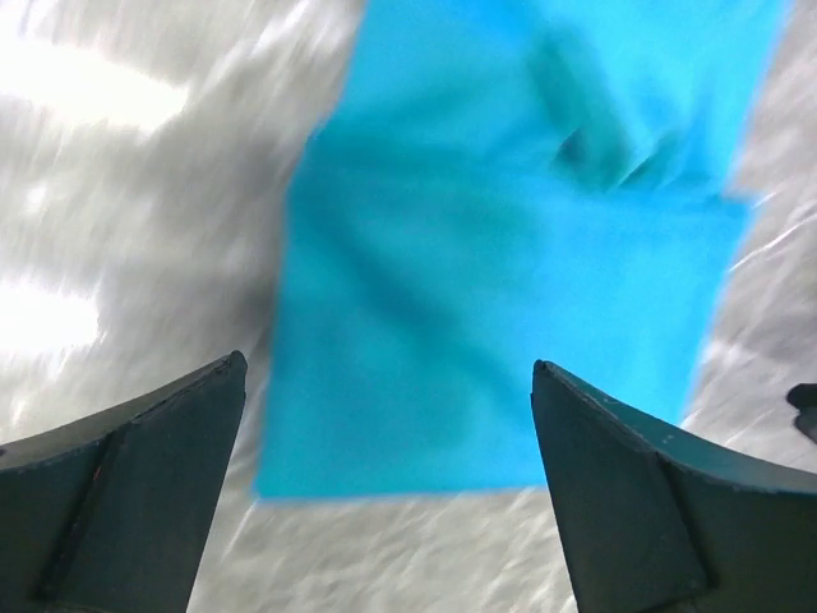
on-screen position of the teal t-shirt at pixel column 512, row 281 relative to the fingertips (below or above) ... above
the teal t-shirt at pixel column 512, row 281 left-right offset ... 5.6 cm to the right
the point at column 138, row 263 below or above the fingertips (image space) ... above
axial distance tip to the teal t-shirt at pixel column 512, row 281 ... 8.5 cm
